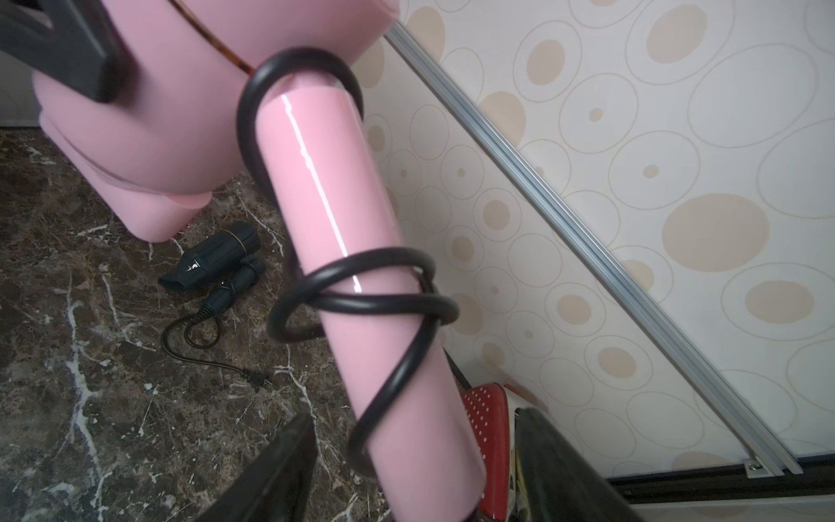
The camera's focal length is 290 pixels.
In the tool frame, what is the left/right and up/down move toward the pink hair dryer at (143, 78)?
Left 7.9 cm / up 9.4 cm
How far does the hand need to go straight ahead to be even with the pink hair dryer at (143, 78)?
3.2 cm
